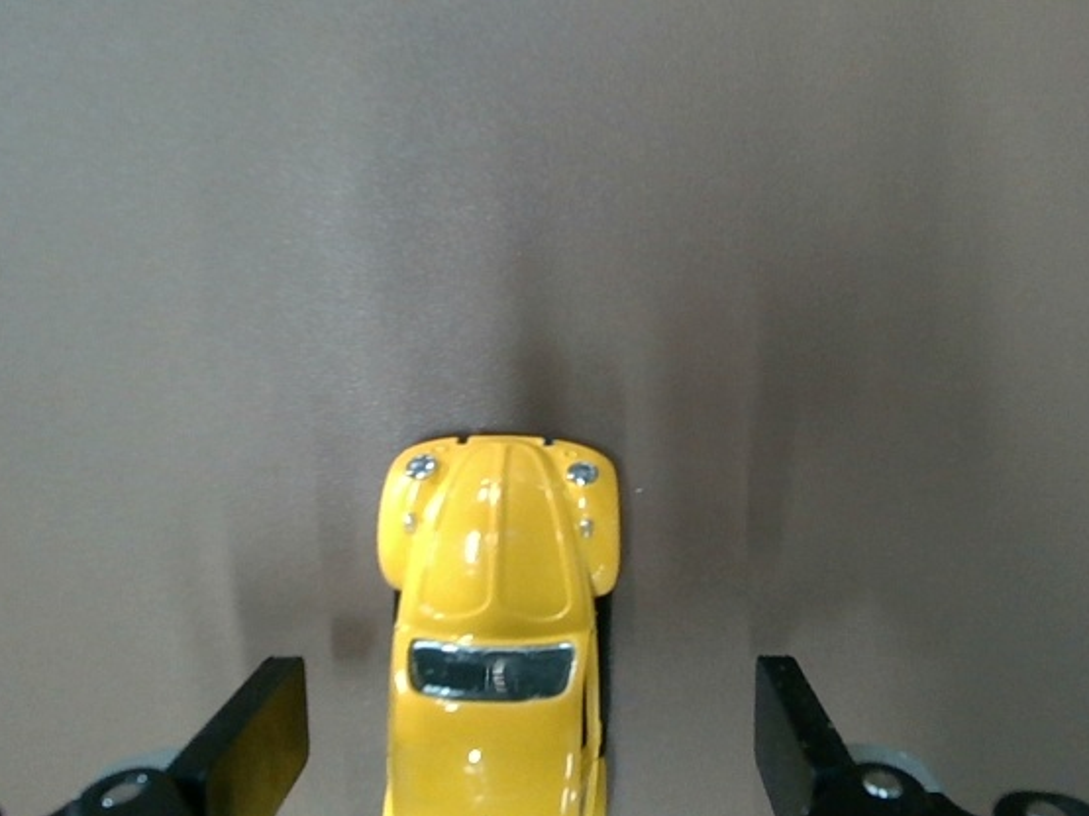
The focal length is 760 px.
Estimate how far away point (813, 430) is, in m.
0.163
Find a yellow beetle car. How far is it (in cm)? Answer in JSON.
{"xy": [499, 526], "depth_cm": 14.1}
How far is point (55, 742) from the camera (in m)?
0.166
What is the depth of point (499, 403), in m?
0.162
